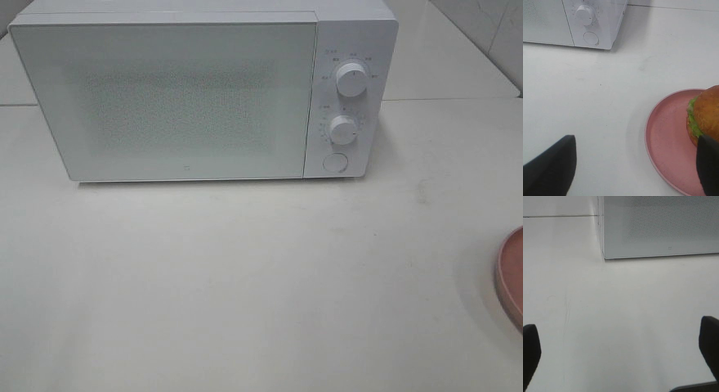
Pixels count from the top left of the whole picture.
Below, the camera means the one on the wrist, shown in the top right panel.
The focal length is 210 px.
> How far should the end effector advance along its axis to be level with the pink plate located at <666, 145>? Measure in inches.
Looking down the gripper's axis, the fingertips are behind the pink plate located at <666, 145> by 8.2 inches.
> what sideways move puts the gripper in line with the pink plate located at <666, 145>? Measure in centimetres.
Compared with the fingertips, the pink plate located at <666, 145> sits off to the side by 5.5 centimetres to the right.
